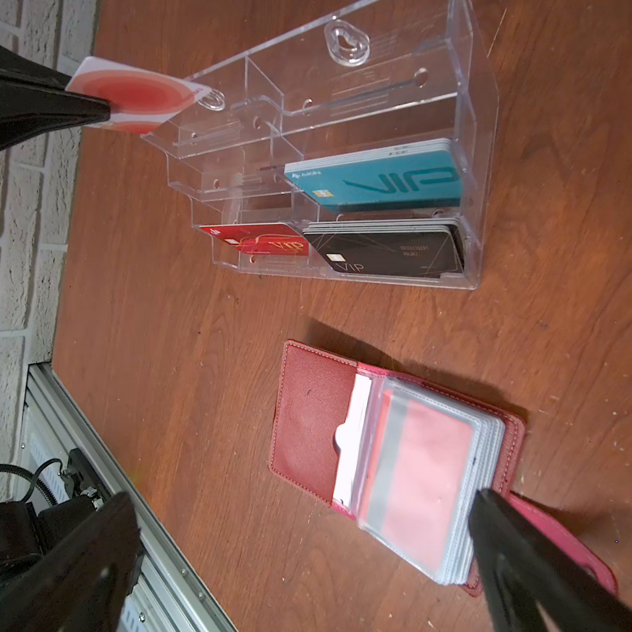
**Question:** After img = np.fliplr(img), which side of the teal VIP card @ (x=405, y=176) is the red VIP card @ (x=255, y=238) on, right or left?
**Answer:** Right.

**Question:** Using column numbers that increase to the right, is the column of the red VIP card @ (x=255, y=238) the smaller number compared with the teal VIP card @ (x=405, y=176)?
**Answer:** Yes.

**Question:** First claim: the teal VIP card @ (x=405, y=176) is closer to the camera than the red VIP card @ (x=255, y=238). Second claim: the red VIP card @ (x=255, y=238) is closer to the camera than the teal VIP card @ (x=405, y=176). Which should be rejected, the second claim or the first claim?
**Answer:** The second claim.

